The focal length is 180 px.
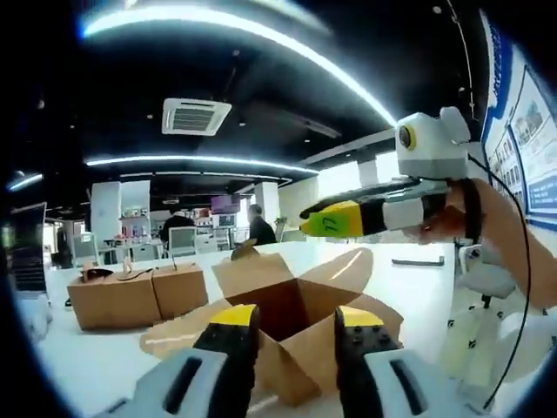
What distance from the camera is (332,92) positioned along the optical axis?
7.359 ft

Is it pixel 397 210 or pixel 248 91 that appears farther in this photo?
pixel 248 91

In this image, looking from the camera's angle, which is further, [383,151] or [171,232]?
[383,151]

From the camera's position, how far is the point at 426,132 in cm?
11.7

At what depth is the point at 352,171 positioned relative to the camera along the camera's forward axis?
4772mm

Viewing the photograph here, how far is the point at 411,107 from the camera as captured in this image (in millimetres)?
2283

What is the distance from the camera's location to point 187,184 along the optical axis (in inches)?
209.73

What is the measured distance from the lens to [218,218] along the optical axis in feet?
11.47

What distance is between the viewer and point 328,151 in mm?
4472

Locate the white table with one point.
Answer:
(78, 361)

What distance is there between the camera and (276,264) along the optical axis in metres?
0.24

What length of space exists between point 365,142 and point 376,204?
444.6cm

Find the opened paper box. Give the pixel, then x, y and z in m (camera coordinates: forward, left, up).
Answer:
[296,324], at (0.215, -0.006, -0.131)

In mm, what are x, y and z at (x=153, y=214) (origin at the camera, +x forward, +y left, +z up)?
(4591, 4354, 297)

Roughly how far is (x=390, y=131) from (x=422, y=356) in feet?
14.25

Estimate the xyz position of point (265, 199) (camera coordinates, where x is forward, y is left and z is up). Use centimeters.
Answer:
(582.4, 86.0, 77.4)

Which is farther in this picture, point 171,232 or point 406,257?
point 171,232

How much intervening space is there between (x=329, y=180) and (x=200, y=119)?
3963 millimetres

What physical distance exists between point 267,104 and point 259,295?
2.98 metres
